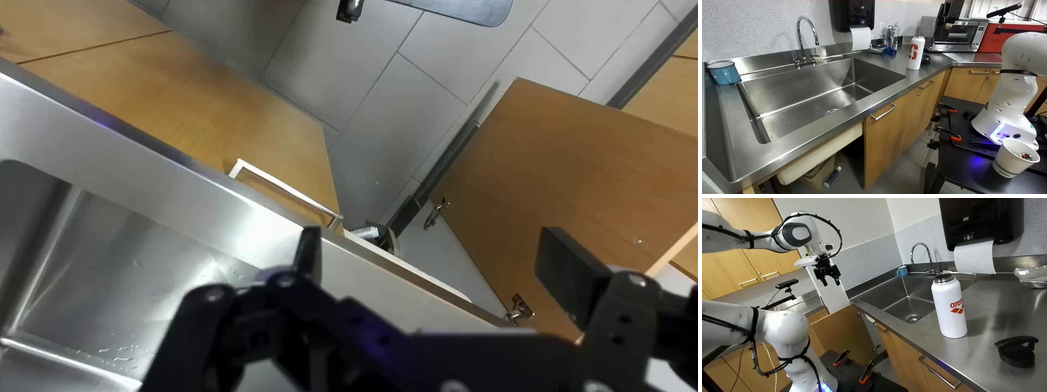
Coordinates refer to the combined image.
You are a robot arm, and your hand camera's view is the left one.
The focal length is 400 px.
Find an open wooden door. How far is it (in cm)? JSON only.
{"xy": [573, 179], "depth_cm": 88.8}
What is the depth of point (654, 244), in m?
0.677
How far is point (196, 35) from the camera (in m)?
1.156
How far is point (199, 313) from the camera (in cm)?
10.0
